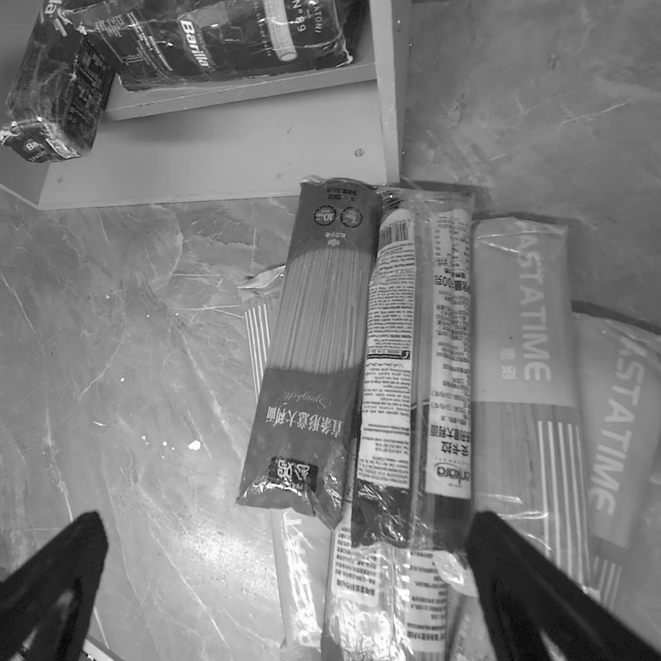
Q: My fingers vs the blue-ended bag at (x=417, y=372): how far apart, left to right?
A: 100 millimetres to the right
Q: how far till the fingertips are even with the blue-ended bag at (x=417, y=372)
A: 164 millimetres
